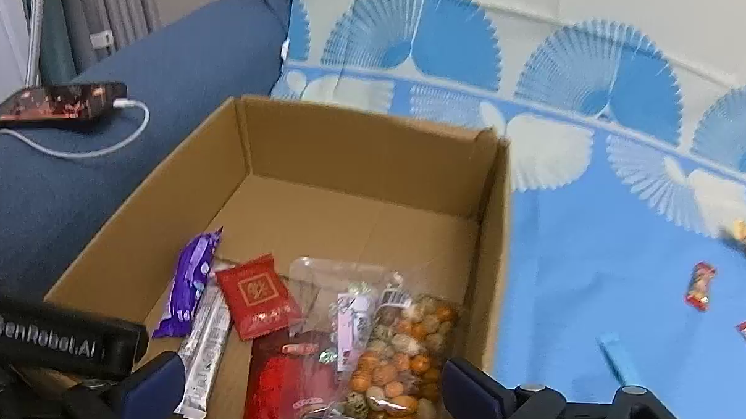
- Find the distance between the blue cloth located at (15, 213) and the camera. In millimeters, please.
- 328mm, roughly.
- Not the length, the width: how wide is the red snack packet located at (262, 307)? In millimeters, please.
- I'd estimate 51mm.
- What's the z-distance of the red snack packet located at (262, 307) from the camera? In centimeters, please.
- Close to 37.6cm.
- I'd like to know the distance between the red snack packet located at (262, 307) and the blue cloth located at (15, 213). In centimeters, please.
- ~22.7cm
